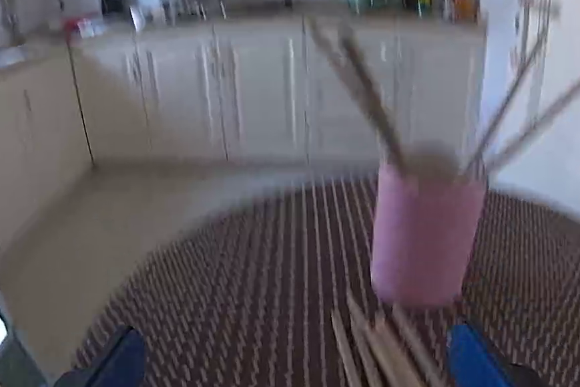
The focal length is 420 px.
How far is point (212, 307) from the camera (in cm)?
32.4
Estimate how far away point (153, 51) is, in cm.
174.4
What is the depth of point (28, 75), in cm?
146.9
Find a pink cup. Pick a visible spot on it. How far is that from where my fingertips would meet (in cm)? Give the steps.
Where the fingertips would meet: pixel (297, 322), depth ≈ 13.1 cm
Pink cup: pixel (426, 218), depth ≈ 26.6 cm
Forward = object depth - fingertip depth = 26.6 - 13.1 = 13.5 cm
Right of the fingertips ≈ 8.6 cm
Down from the fingertips ≈ -3.2 cm
Total distance = √(forward² + right² + down²) = √(13.5² + 8.6² + (-3.2)²) = 16.3 cm
